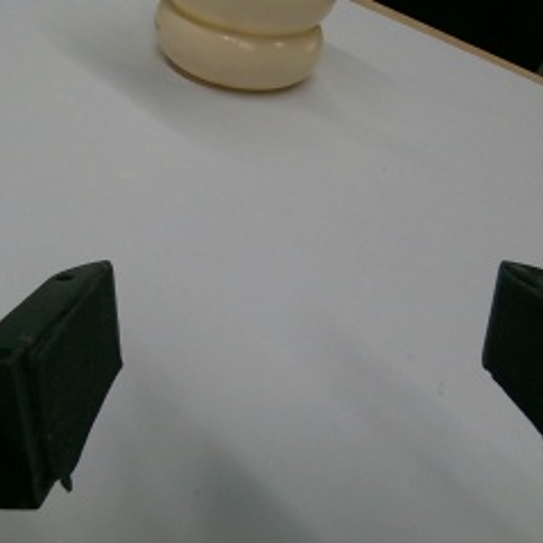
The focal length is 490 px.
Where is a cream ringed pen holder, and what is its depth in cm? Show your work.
Pixel: (245, 44)
Endpoints: (161, 45), (320, 45)
Apparent span = 320 - 161 = 159 px
True span ≈ 9.1 cm
Depth = focal length × true span / apparent span = 490 × 9.1 / 159 = 28.0 cm
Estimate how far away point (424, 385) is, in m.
0.164
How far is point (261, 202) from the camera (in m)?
0.217
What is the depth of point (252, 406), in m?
0.148
